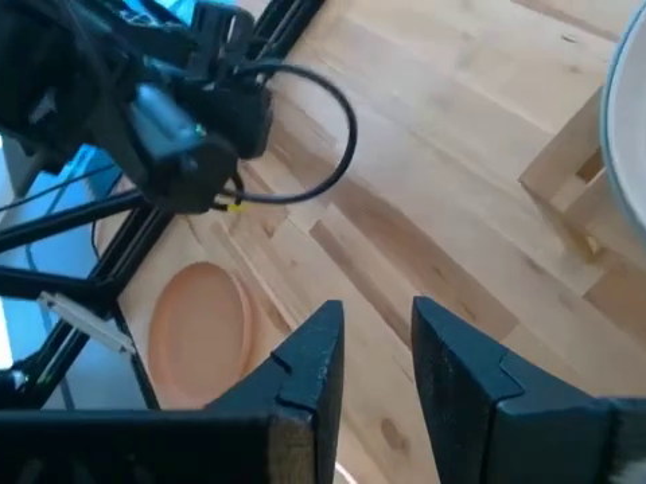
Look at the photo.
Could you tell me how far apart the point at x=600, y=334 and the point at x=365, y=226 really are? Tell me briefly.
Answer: approx 23.3 centimeters
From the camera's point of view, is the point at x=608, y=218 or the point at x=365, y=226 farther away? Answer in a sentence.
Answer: My answer is the point at x=365, y=226.
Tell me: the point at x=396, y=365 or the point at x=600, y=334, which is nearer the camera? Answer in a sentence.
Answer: The point at x=600, y=334 is the nearer one.
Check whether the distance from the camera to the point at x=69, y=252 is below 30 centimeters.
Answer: no
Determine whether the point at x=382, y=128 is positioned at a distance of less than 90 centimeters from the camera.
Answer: yes
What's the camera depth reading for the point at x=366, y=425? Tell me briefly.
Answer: 40.9 centimeters or so.
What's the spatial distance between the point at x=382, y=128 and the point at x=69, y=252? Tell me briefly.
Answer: Straight line: 58.0 centimeters.
